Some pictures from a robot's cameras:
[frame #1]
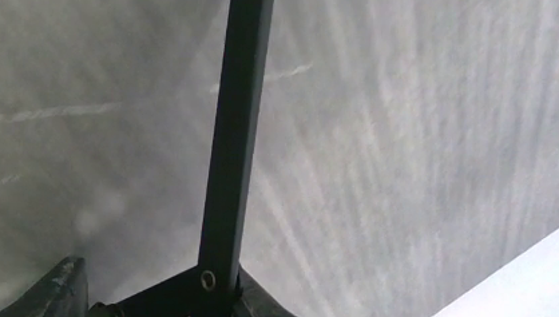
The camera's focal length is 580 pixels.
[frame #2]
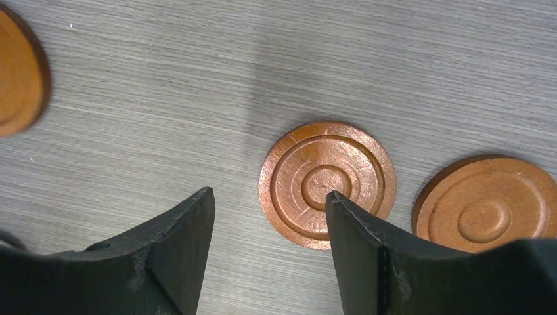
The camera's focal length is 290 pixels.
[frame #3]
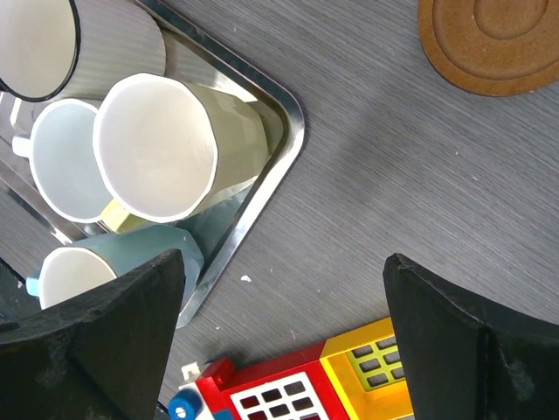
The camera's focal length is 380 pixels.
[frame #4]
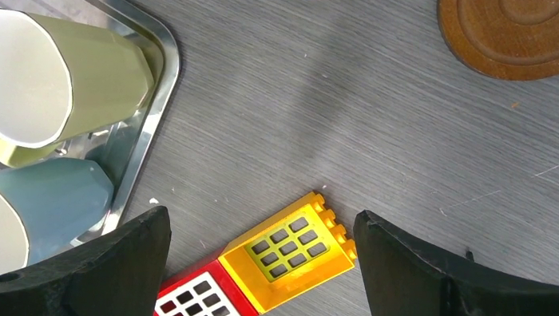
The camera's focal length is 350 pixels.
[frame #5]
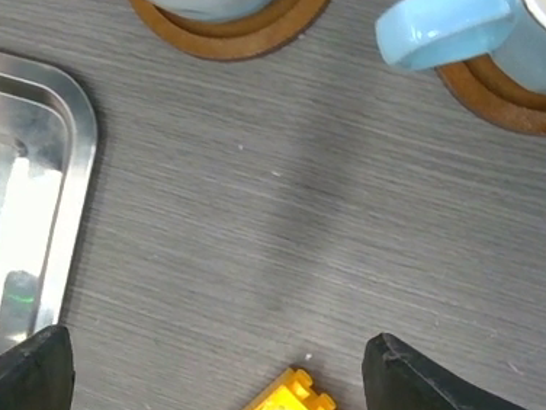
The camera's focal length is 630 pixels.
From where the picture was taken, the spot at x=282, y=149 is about 31 cm away.
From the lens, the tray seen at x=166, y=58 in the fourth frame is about 30 cm away.
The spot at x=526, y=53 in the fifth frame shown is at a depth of 20 cm.
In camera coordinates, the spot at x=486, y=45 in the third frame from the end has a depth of 24 cm.
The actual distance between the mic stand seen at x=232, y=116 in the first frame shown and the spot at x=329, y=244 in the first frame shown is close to 11 cm.
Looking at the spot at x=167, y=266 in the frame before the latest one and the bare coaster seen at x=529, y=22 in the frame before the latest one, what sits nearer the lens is the bare coaster seen at x=529, y=22 in the frame before the latest one.
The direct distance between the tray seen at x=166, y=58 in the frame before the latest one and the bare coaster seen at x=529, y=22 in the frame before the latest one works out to 27 cm.
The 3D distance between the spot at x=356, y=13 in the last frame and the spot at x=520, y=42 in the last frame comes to 11 cm.
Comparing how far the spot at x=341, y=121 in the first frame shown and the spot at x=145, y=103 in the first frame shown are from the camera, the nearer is the spot at x=145, y=103 in the first frame shown.
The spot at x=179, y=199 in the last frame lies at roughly 32 cm from the camera.
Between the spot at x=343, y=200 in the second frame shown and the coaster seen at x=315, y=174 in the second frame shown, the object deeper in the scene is the coaster seen at x=315, y=174 in the second frame shown.
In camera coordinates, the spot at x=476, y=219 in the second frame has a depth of 23 cm.
